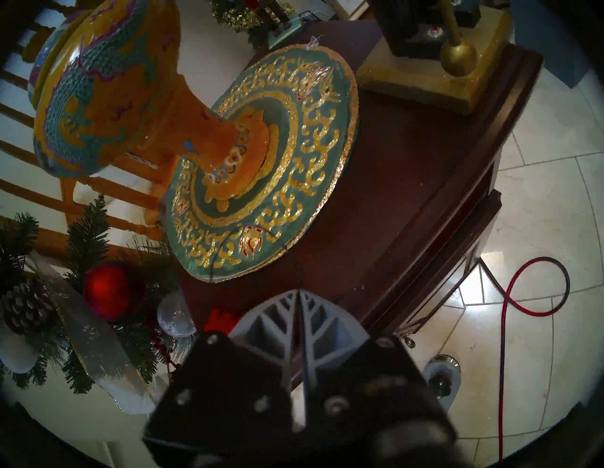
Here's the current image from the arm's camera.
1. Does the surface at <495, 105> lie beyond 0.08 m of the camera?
Yes.
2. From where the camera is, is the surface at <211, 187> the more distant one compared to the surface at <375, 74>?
Yes.
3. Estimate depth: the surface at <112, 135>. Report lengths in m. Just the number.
0.111
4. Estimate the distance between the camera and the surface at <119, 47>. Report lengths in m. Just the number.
0.083
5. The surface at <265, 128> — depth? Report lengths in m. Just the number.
0.208
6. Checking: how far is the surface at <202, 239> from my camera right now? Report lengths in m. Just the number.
0.219
